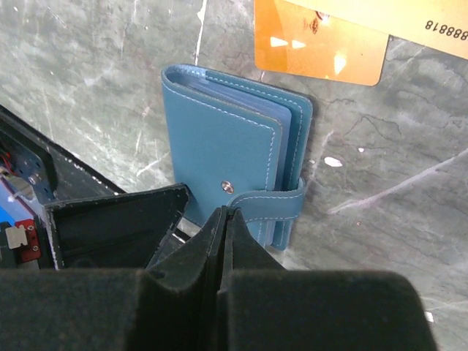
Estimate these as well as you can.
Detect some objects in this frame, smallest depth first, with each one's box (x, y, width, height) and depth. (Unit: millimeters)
orange card: [254, 0, 134, 86]; 130 mm
blue leather card holder: [162, 64, 150, 186]; 149 mm

